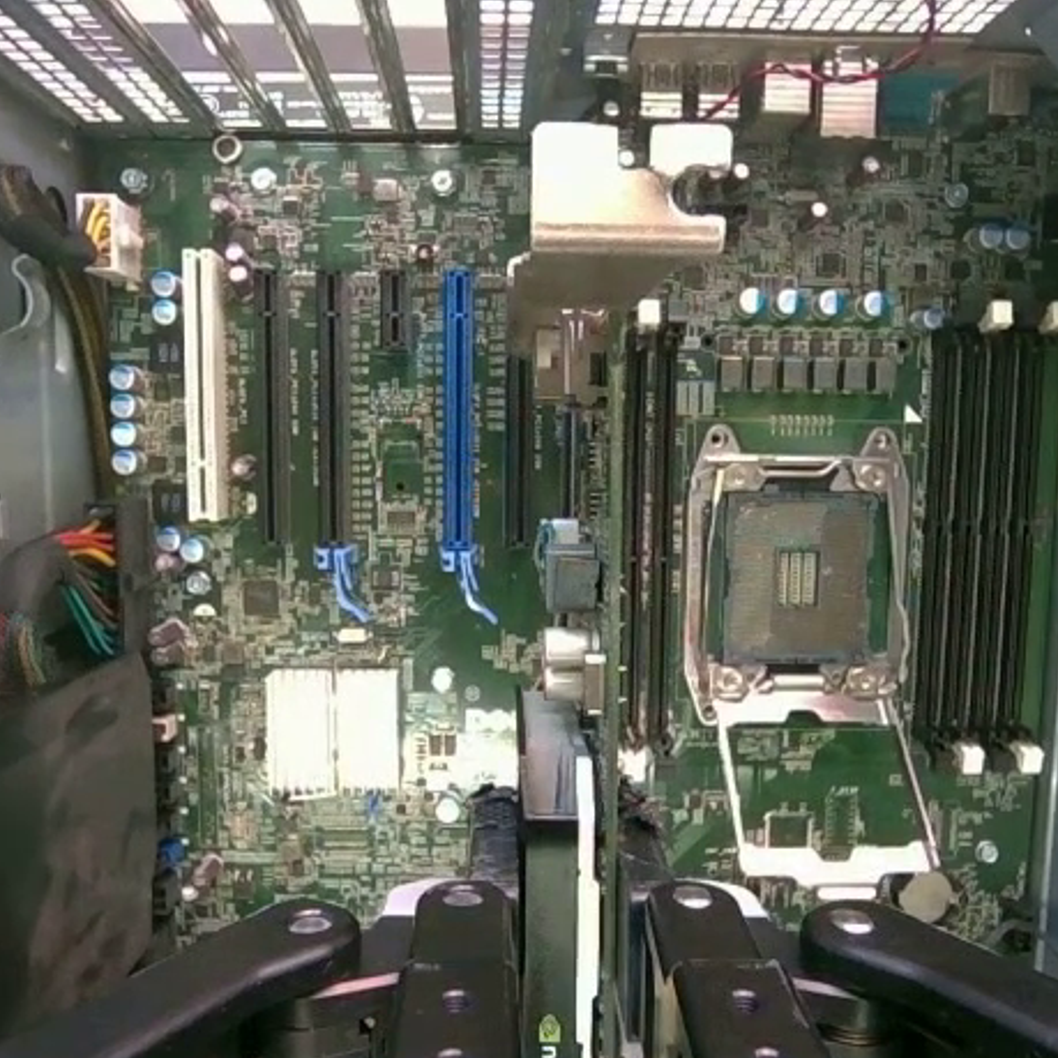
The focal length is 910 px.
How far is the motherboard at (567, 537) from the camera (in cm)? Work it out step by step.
Real size ≈ 30.2 cm
Edge pixels: (159, 559), (1052, 513)
Size in the image = √((1052 − 159)² + (559 − 513)²) = 894 px
Depth = focal length × real size ÷ size in the image = 910 × 30.2 ÷ 894 = 30.7 cm
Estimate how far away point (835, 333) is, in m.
0.302
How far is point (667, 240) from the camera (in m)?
0.109
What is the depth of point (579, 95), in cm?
28.1
